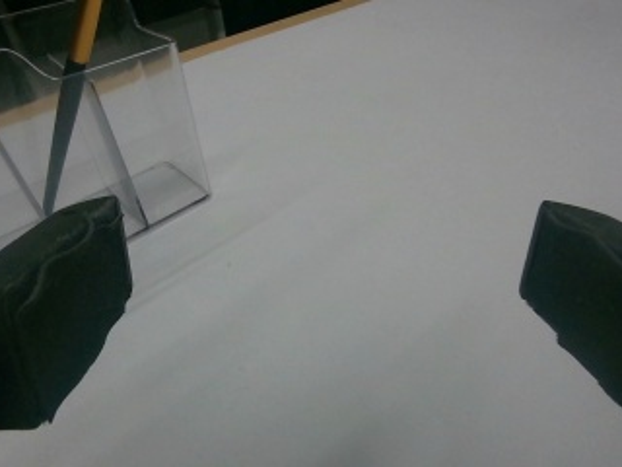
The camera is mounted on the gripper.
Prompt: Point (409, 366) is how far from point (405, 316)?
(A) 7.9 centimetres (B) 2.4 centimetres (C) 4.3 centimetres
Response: (B)

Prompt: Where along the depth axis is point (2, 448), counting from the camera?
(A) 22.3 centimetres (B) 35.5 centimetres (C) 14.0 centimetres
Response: (C)

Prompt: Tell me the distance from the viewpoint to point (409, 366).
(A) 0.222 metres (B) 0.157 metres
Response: (B)

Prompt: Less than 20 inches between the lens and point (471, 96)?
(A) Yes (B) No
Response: (A)

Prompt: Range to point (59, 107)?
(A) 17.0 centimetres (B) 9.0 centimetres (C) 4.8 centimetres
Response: (A)

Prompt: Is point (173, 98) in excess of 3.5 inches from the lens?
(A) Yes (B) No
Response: (A)

